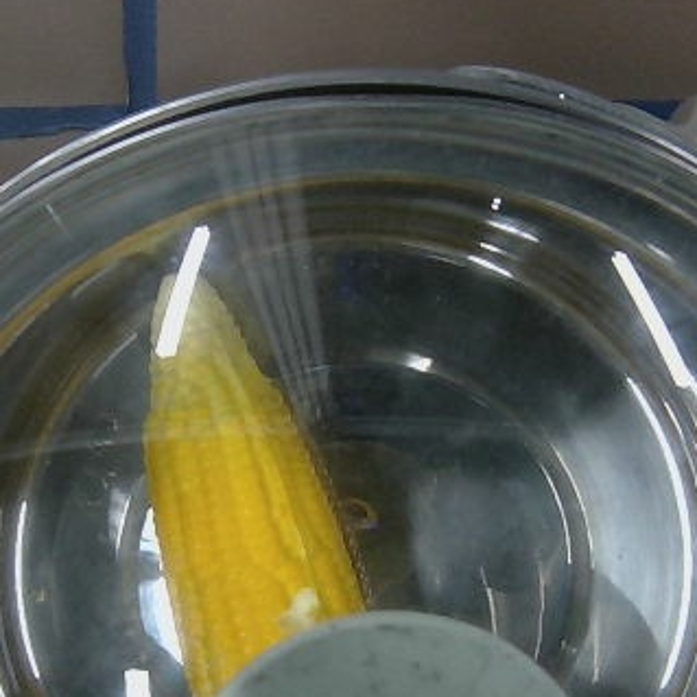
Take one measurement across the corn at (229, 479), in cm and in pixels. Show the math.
Actual span: about 4.2 cm
Edge pixels: (151, 506), (311, 453)
Apparent span = sqrt((311 - 151)^2 + (506 - 453)^2) = 169 px
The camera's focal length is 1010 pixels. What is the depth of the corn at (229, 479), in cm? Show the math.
Depth = focal length * actual span / apparent span = 1010 * 4.2 / 169 = 25.1 cm
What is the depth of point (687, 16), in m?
0.30
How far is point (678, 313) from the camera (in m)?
0.21
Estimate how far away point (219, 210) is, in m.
0.20
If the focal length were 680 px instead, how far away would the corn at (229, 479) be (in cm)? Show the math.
Depth = focal length * actual span / apparent span = 680 * 4.2 / 169 = 16.9 cm
